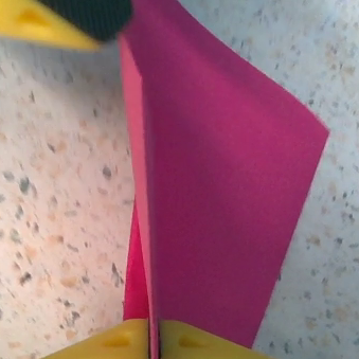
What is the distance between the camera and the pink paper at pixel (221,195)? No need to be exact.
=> Roughly 14 centimetres
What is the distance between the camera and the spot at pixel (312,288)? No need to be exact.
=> Roughly 13 centimetres
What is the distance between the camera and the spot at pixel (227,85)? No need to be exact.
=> Roughly 16 centimetres
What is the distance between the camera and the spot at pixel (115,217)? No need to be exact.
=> Roughly 13 centimetres
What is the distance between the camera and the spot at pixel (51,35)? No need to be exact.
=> Roughly 8 centimetres
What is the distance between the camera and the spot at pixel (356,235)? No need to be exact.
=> Roughly 15 centimetres
